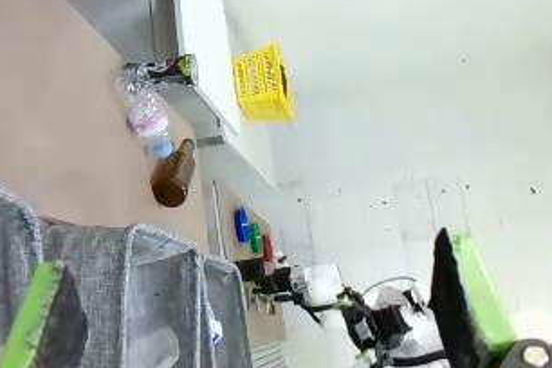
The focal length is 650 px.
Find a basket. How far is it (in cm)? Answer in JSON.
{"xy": [258, 71], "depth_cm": 246.2}
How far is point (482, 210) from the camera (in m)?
3.58
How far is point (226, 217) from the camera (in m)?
2.14
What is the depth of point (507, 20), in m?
3.20
